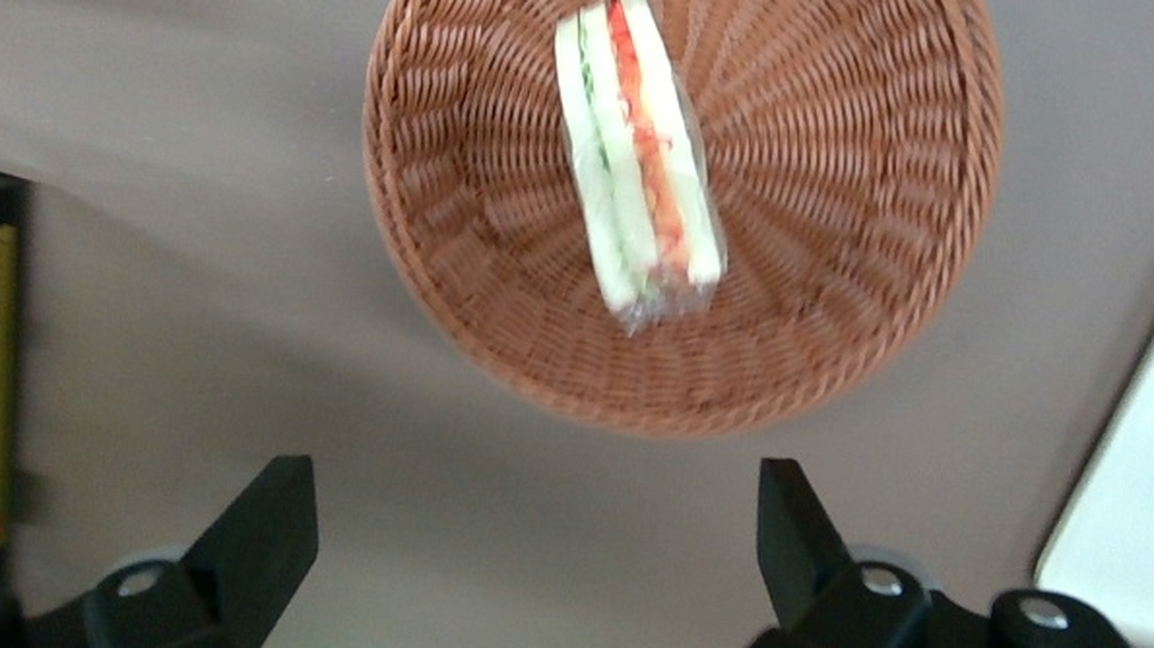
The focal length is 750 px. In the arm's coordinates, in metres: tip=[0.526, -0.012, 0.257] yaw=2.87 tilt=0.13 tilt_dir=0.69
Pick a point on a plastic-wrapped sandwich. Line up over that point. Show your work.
Plastic-wrapped sandwich: at (652, 226)
Where the gripper would land: (591, 264)
Offset right in the picture ≈ 0.025 m
Offset up in the picture ≈ 0.016 m
Picture right, in the arm's axes = (cos(yaw), sin(yaw)) = (cos(2.87), sin(2.87)) = (-0.963, 0.268)
Picture up, in the arm's axes = (-sin(yaw), cos(yaw)) = (-0.268, -0.963)
Move = offset right · picture right + offset up · picture up = 0.025 · (-0.963, 0.268) + 0.016 · (-0.268, -0.963) = (-0.028, -0.009) m
New position = tip + move = (0.526, -0.012) + (-0.028, -0.009) = (0.498, -0.021) m
Length of the move = √((-0.028)² + (-0.009)²) = 0.029 m
Lined up before moving (within 0.02 m)? 0.029 ≥ 0.02, so no
